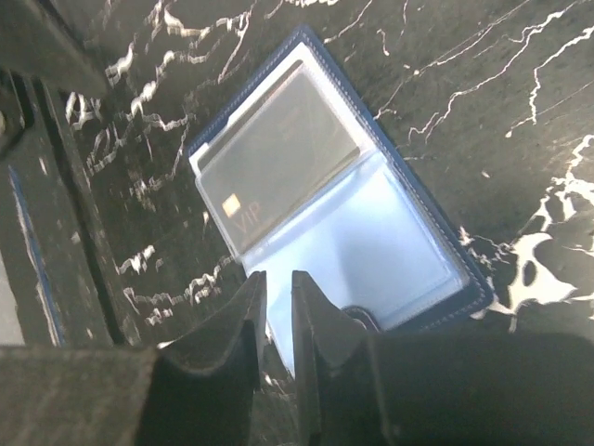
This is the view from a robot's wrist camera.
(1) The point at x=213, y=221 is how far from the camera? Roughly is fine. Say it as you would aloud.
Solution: twenty-four centimetres
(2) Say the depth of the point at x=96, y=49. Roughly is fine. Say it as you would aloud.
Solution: twenty-nine centimetres
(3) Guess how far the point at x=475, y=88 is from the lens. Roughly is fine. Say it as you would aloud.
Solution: seventeen centimetres
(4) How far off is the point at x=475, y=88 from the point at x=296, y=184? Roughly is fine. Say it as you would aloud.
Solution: nine centimetres
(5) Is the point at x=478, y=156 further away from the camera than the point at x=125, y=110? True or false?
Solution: false
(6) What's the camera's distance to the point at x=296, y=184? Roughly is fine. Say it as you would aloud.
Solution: twenty centimetres
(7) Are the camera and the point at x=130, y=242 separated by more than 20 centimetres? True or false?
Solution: true
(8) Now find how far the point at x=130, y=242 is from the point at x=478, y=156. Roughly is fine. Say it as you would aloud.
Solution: twenty-three centimetres
